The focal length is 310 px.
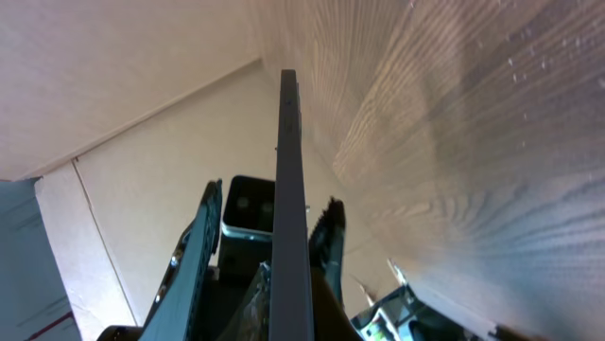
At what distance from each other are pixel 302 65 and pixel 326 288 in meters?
0.522

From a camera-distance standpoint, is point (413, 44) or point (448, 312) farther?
point (448, 312)

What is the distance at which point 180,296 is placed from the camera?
122 millimetres

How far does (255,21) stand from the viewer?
2.233 ft

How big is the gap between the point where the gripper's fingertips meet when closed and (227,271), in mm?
97

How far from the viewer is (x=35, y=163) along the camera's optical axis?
80.3cm

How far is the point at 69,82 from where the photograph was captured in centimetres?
61.3

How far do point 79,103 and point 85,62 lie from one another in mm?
135

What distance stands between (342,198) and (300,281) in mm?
835

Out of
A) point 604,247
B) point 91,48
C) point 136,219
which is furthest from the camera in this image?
point 136,219

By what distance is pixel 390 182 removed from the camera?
1.593ft

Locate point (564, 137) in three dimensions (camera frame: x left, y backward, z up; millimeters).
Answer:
(-159, -183, 19)

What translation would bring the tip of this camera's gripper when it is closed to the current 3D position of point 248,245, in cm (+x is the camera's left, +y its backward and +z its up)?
(3.3, -10.6, -1.5)

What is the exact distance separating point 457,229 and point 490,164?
5.76 inches

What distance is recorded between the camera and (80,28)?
0.518m

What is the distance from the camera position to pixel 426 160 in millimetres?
347

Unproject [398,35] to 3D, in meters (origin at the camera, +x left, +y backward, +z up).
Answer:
(-0.087, -0.268, 0.117)

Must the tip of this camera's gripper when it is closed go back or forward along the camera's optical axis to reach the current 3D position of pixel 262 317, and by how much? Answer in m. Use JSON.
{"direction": "back", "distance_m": 0.031}

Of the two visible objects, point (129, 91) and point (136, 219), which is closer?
point (129, 91)

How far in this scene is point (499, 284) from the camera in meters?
0.357

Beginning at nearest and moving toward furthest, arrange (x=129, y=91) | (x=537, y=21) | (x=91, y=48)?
(x=537, y=21), (x=91, y=48), (x=129, y=91)

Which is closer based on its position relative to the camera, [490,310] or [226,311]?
[226,311]

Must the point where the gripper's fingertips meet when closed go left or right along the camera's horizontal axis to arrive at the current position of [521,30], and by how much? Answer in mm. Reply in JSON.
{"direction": "right", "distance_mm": 124}

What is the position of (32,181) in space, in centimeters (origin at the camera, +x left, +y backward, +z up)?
(81.7, -92.9, -3.7)

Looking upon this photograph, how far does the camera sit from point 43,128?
69.8 cm

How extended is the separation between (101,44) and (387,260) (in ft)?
2.760

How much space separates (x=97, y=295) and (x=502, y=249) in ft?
3.367
